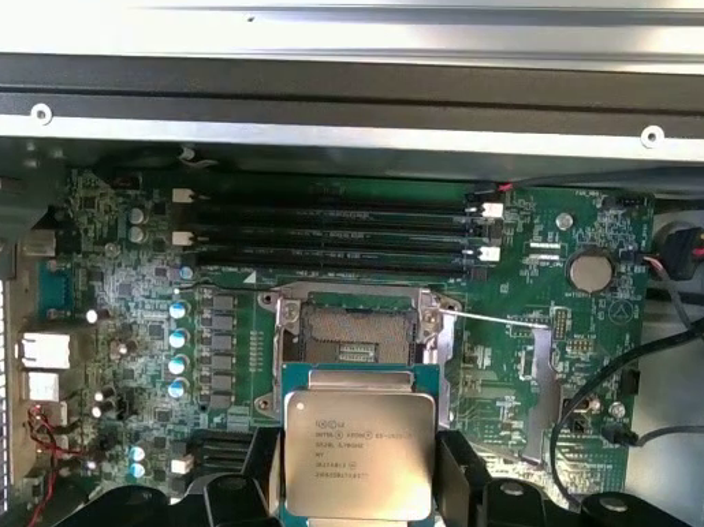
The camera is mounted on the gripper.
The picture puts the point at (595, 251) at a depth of 275 millimeters.
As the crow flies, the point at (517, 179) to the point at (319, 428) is 170 millimeters.
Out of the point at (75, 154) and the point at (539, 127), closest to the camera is the point at (539, 127).
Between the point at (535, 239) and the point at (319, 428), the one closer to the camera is the point at (319, 428).
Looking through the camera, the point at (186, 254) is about 262 millimeters away.
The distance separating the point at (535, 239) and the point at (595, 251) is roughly 29 millimeters.
